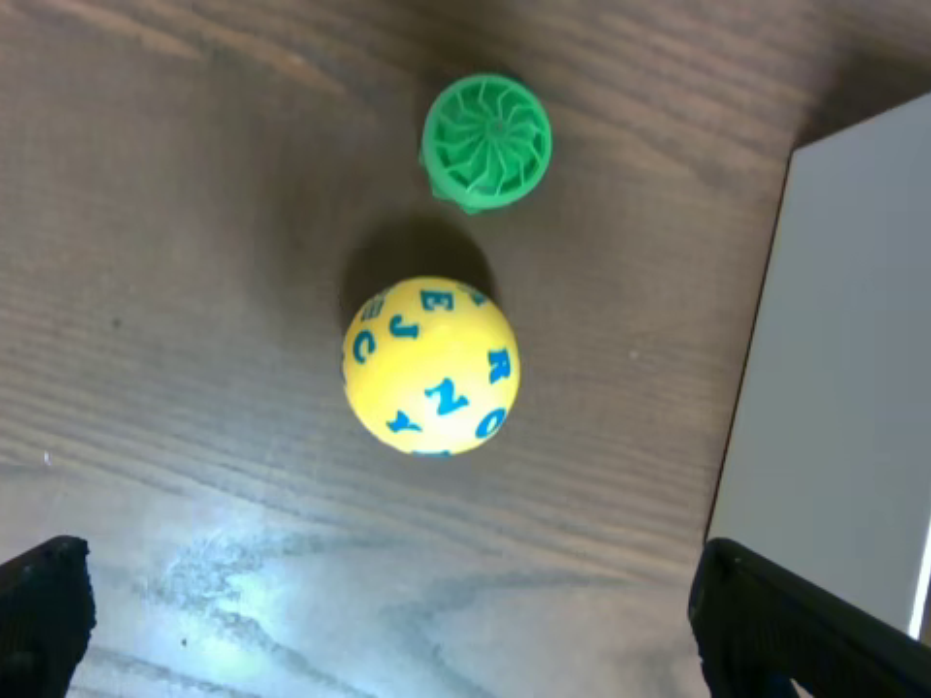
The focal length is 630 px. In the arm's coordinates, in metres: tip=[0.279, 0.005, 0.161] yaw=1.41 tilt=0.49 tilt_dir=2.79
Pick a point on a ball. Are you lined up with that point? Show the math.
Ball: at (431, 359)
Going straight down, the gripper lands at: (340, 440)
Offset right in the image ≈ 0.027 m
Offset up in the image ≈ 0.033 m
Image right, in the arm's axes = (cos(yaw), sin(yaw)) = (cos(1.41), sin(1.41)) = (0.160, 0.987)
Image up, in the arm's axes = (-sin(yaw), cos(yaw)) = (-0.987, 0.160)
Move = offset right * image right + offset up * image up = 0.027 * (0.160, 0.987) + 0.033 * (-0.987, 0.160) = (-0.028, 0.032) m
New position = tip + move = (0.279, 0.005) + (-0.028, 0.032) = (0.251, 0.037) m
Length of the move = sqrt((-0.028)^2 + 0.032^2) = 0.043 m
Lined up (within 0.02 m)? 0.043 >= 0.02, so no
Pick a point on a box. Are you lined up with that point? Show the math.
Box: at (871, 357)
Going straight down, the gripper lands at: (340, 440)
Offset right in the image ≈ 0.177 m
Offset up in the image ≈ 0.036 m
Image right, in the arm's axes = (cos(yaw), sin(yaw)) = (cos(1.41), sin(1.41)) = (0.160, 0.987)
Image up, in the arm's axes = (-sin(yaw), cos(yaw)) = (-0.987, 0.160)
Move = offset right * image right + offset up * image up = 0.177 * (0.160, 0.987) + 0.036 * (-0.987, 0.160) = (-0.007, 0.180) m
New position = tip + move = (0.279, 0.005) + (-0.007, 0.180) = (0.272, 0.185) m
Length of the move = sqrt((-0.007)^2 + 0.180^2) = 0.180 m
Lined up (within 0.02 m)? 0.180 >= 0.02, so no
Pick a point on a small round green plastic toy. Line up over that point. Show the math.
Small round green plastic toy: at (487, 125)
Going straight down, the gripper lands at: (340, 440)
Offset right in the image ≈ 0.056 m
Offset up in the image ≈ 0.126 m
Image right, in the arm's axes = (cos(yaw), sin(yaw)) = (cos(1.41), sin(1.41)) = (0.160, 0.987)
Image up, in the arm's axes = (-sin(yaw), cos(yaw)) = (-0.987, 0.160)
Move = offset right * image right + offset up * image up = 0.056 * (0.160, 0.987) + 0.126 * (-0.987, 0.160) = (-0.115, 0.075) m
New position = tip + move = (0.279, 0.005) + (-0.115, 0.075) = (0.164, 0.080) m
Length of the move = sqrt((-0.115)^2 + 0.075^2) = 0.137 m
Lined up before the move (within 0.02 m)? 0.137 >= 0.02, so no
